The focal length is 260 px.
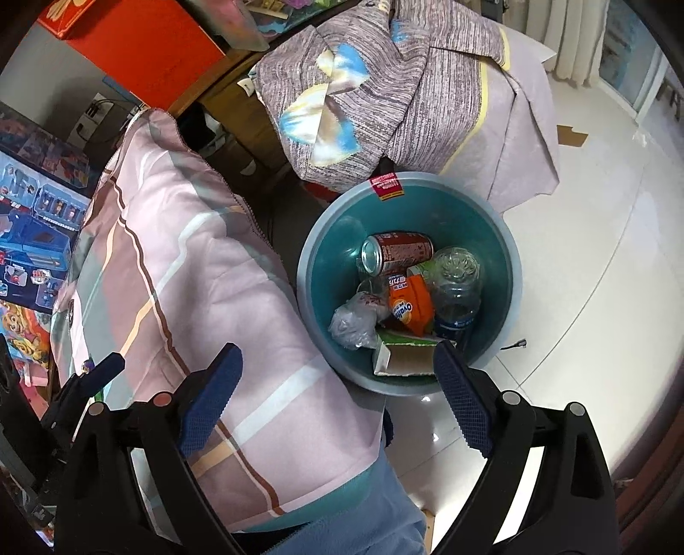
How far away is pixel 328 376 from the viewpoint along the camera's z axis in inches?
8.21

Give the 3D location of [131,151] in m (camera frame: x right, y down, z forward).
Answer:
(-0.382, -0.227, 0.331)

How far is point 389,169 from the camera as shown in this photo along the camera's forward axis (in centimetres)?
28.3

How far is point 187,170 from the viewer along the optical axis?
0.962 feet

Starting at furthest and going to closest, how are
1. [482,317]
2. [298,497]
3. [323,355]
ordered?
[482,317] → [323,355] → [298,497]

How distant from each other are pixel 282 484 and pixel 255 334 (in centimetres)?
13.9

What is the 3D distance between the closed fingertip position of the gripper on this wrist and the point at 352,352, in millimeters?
151

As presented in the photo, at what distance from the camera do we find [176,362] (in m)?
0.24

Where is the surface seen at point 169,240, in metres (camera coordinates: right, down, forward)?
(-0.209, -0.042, 0.275)

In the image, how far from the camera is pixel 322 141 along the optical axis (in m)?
0.27

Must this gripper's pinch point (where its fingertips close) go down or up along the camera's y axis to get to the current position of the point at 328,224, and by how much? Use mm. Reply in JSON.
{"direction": "up", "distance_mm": 93}

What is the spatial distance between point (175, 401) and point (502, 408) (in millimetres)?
104

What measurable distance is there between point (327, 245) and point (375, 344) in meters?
0.13

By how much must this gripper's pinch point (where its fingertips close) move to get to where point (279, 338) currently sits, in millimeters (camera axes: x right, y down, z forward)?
(-50, 16, 81)

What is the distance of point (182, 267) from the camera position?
0.865ft

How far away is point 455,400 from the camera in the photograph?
0.276 feet

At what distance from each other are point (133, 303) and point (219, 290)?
0.21 m

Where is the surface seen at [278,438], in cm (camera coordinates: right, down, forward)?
(-4.9, 13.5, 18.3)

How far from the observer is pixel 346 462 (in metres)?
0.17

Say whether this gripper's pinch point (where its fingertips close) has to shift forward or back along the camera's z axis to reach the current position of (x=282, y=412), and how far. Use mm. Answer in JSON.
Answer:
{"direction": "forward", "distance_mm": 59}

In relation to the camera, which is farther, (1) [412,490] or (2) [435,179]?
(1) [412,490]

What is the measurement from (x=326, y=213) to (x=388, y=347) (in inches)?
6.32

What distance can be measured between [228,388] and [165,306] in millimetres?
234

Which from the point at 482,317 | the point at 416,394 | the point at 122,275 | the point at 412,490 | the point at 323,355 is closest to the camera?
the point at 416,394

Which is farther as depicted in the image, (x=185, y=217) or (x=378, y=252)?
(x=378, y=252)

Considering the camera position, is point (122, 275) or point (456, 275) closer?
point (456, 275)

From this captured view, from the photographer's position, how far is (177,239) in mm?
262
